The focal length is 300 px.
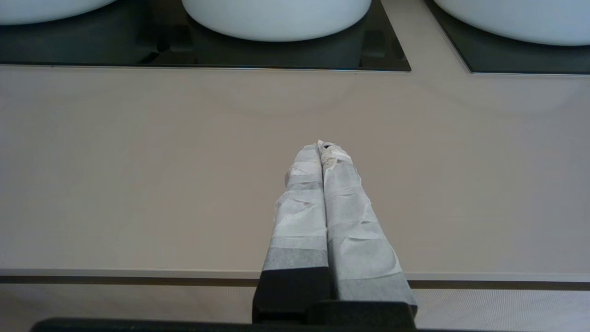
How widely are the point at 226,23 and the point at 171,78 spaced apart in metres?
0.11

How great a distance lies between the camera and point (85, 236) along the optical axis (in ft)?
0.78

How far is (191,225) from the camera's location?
0.803ft

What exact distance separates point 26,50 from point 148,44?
16.1 centimetres

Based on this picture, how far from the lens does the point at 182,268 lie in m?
0.22

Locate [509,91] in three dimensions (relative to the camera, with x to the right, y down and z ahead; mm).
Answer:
(263, -94, 363)

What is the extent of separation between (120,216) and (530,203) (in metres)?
0.36

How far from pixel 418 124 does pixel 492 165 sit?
0.08m

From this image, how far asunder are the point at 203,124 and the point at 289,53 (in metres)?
0.17

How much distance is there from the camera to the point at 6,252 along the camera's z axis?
0.745 ft

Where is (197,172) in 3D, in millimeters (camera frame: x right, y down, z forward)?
(-94, 5, 279)

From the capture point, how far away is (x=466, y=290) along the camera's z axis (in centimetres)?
21.9

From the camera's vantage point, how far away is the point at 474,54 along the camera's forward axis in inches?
16.17

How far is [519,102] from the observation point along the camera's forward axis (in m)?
0.35

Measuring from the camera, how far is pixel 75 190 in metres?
0.27

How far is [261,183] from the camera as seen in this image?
0.891 ft

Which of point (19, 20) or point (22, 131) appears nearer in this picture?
point (22, 131)

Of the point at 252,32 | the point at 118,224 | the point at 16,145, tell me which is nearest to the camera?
the point at 118,224

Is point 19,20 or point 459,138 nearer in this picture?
point 459,138

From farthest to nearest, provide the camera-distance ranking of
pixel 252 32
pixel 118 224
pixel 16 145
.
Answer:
pixel 252 32
pixel 16 145
pixel 118 224

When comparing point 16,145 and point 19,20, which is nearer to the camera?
point 16,145

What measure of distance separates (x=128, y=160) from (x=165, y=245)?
0.346 ft

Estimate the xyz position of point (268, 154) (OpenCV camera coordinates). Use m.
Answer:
(-0.027, -0.012, 0.293)
